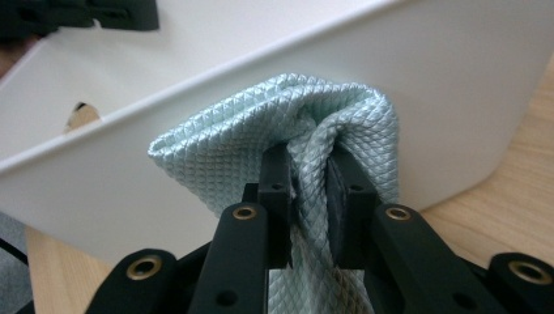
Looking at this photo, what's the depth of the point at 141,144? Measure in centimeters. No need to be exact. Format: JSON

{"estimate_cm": 10}

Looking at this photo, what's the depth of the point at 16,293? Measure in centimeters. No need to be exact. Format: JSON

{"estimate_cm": 104}

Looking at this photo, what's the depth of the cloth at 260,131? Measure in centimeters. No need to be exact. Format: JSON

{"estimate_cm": 9}

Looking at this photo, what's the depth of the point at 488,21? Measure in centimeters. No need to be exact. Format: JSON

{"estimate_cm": 11}

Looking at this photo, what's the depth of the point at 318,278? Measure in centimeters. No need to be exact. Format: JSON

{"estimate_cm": 9}

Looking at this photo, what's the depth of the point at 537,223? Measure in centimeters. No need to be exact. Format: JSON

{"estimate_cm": 17}

